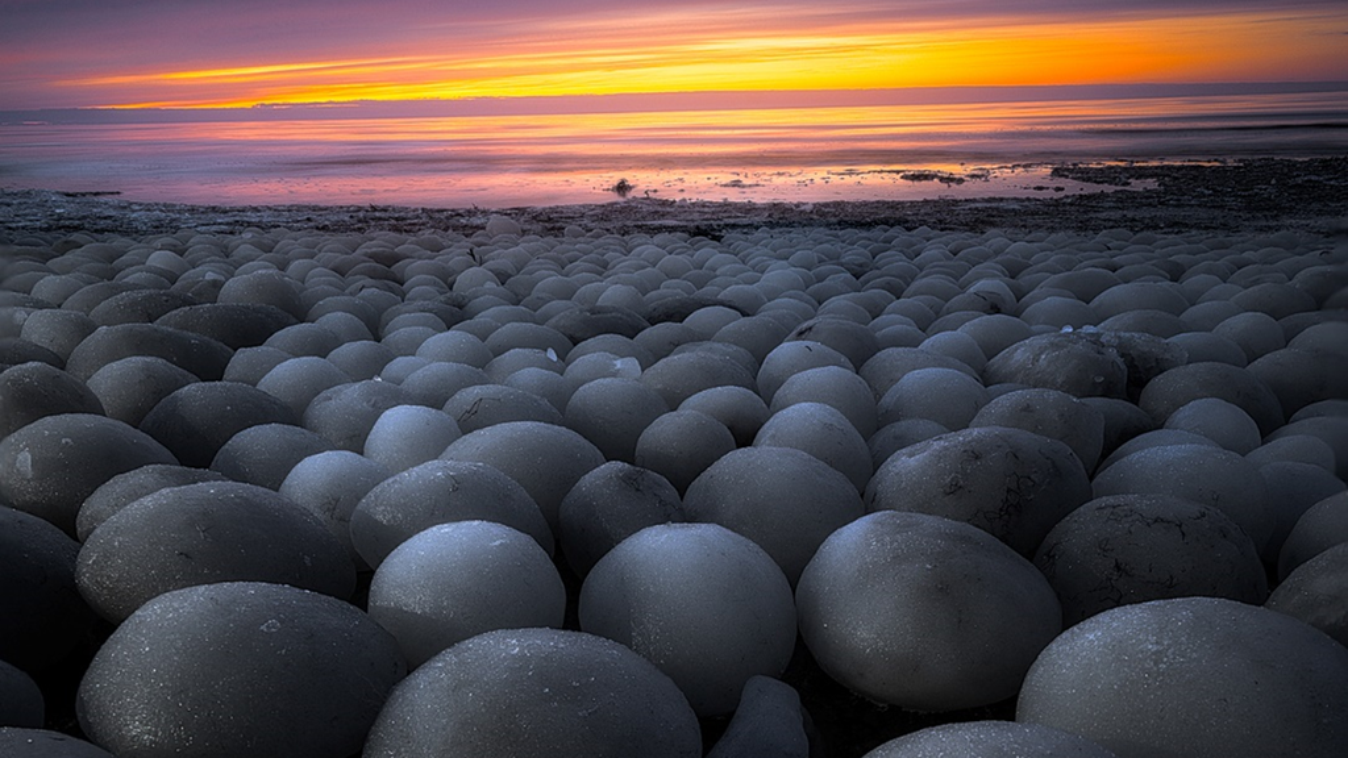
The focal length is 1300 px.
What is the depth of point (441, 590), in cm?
82.2
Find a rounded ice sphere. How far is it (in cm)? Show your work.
Location: (208, 546)
Edge pixels: (78, 557), (335, 538)
Apparent size = √((335 − 78)² + (557 − 538)²) = 258 px
Actual size ≈ 17.0 cm
Depth = focal length × actual size ÷ apparent size = 1300 × 17.0 ÷ 258 = 85.7 cm
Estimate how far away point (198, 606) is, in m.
0.749
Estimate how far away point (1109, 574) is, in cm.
87.4
